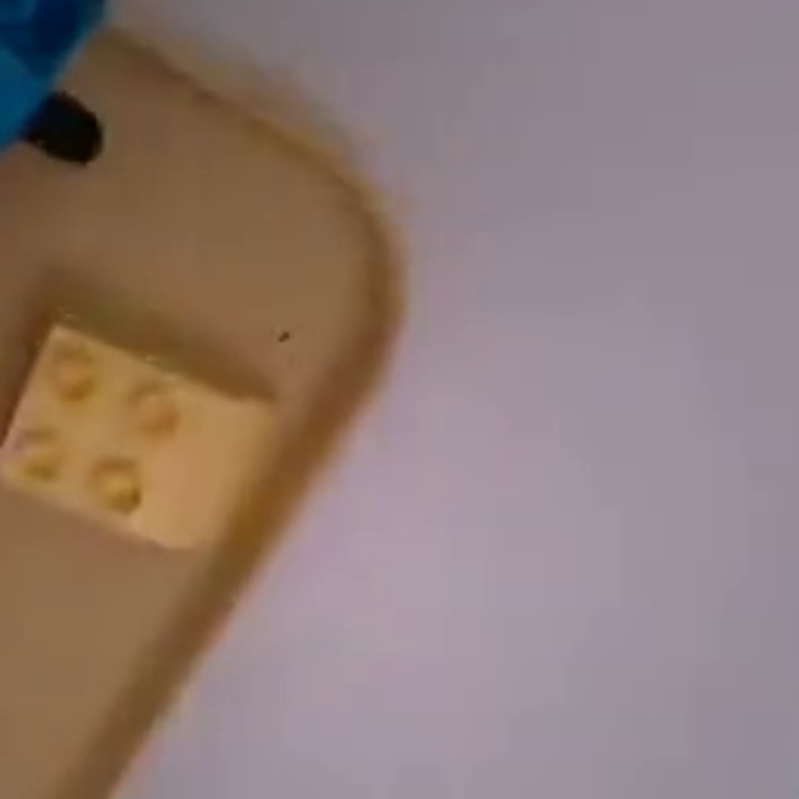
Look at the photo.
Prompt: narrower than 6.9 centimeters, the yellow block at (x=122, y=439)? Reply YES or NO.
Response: YES

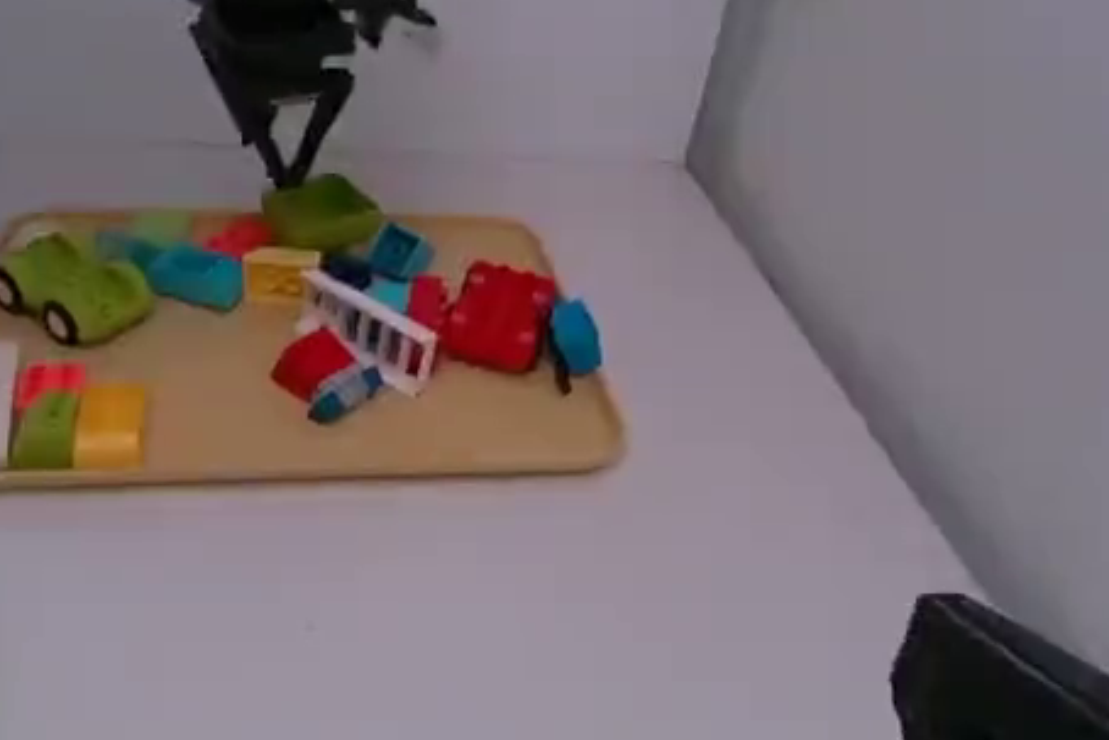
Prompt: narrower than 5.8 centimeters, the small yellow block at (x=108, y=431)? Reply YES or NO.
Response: YES

